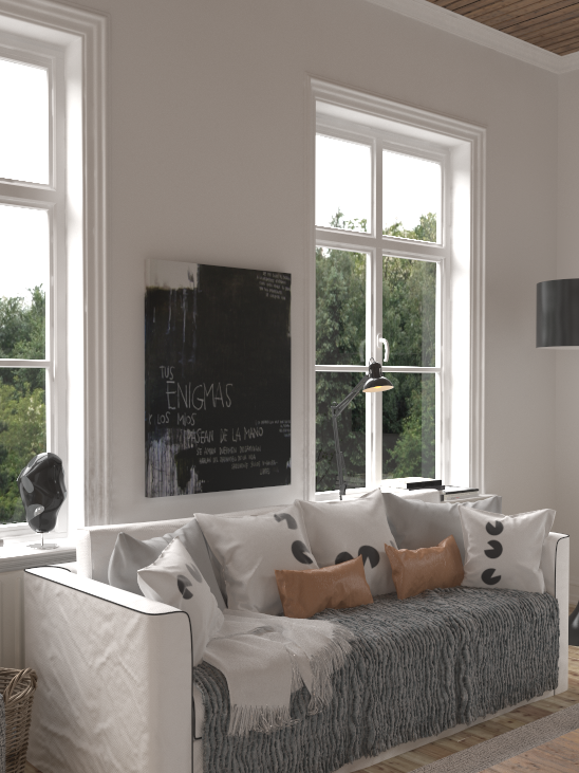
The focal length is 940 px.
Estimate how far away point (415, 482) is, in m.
4.65
